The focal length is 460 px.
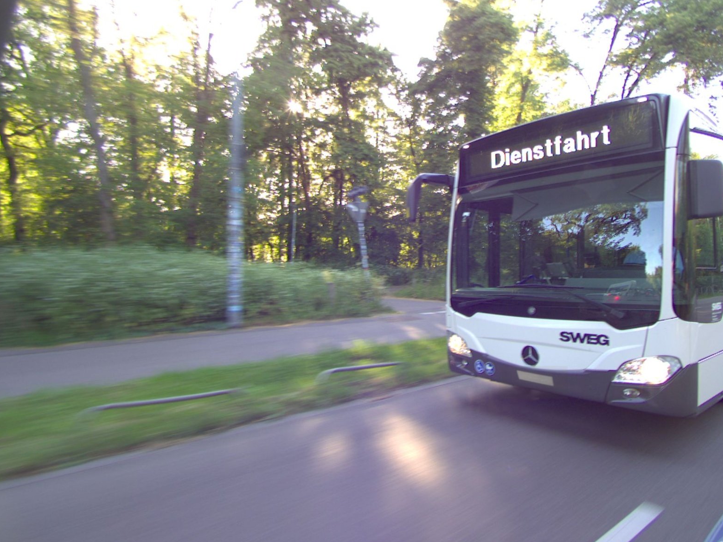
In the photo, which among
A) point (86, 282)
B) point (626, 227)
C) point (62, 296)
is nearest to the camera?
point (626, 227)

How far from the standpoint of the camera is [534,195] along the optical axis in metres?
4.88

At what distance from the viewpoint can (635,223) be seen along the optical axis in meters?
5.11

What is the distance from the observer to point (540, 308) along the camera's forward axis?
448cm

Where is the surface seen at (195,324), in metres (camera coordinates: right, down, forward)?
(-3.17, 0.98, 9.01)

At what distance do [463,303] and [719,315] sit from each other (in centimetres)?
246

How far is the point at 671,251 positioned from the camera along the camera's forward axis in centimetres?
363

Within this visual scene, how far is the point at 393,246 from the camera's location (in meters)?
27.8

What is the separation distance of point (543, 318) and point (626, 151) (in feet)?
5.42

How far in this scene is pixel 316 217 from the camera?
1073 inches

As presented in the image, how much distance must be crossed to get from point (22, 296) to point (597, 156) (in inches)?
350

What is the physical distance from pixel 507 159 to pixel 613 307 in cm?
200

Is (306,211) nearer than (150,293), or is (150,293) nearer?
(150,293)

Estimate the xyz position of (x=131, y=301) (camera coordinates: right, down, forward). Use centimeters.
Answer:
(-409, 52, 846)

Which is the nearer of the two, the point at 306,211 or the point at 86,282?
the point at 86,282

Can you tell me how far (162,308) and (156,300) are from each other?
227mm

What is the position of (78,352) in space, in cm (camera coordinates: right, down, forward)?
(-417, 116, 707)

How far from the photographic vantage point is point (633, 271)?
4001mm

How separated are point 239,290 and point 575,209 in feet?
22.6

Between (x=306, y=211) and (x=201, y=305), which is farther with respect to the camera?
(x=306, y=211)

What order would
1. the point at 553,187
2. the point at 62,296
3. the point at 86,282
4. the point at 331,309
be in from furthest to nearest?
the point at 331,309, the point at 86,282, the point at 62,296, the point at 553,187

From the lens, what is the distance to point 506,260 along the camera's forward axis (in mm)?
6126

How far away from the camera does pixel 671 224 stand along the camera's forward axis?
364cm
